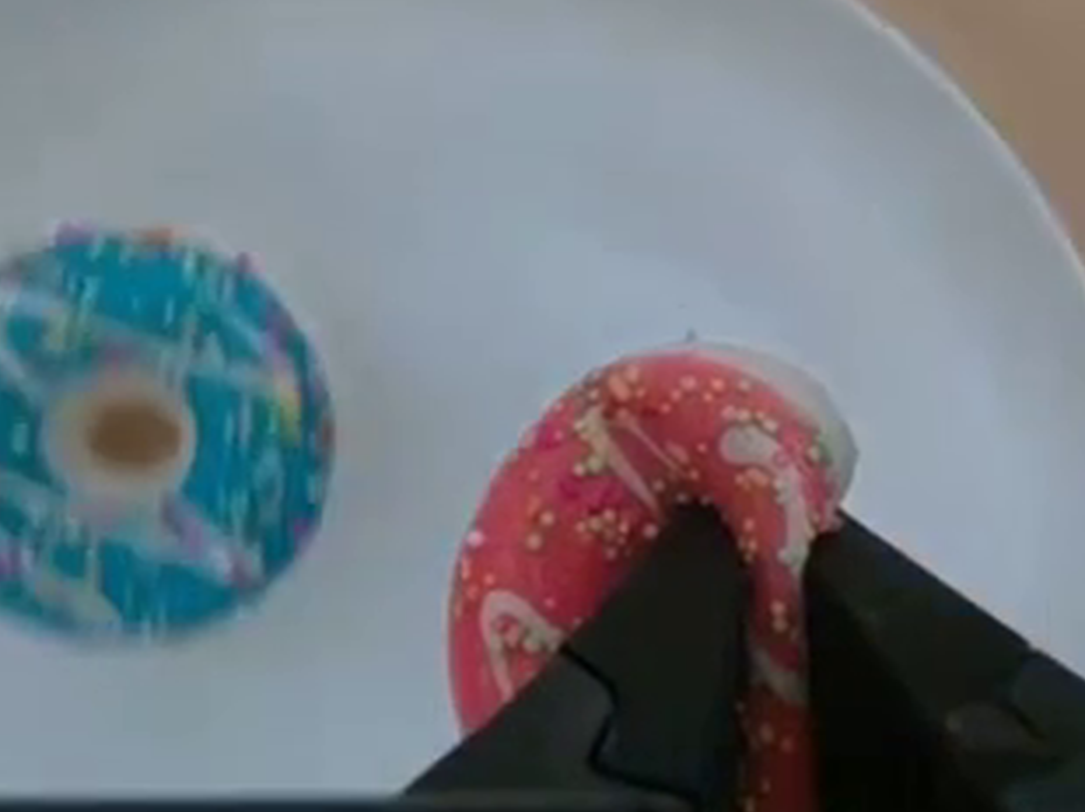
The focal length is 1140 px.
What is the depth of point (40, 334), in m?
0.132
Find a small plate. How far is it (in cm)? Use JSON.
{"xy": [561, 145], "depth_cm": 14.5}
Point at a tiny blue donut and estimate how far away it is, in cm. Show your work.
Position in the image: (117, 400)
Opposite edges: (109, 636), (126, 234)
Span in the image = √((126 - 109)² + (636 - 234)²) = 402 px
Actual span ≈ 4.8 cm
Distance = focal length · actual span / span in the image = 1140 · 4.8 / 402 = 13.6 cm
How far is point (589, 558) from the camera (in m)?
0.103
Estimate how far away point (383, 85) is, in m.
0.140
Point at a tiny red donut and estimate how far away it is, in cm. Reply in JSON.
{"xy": [694, 425], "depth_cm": 10.2}
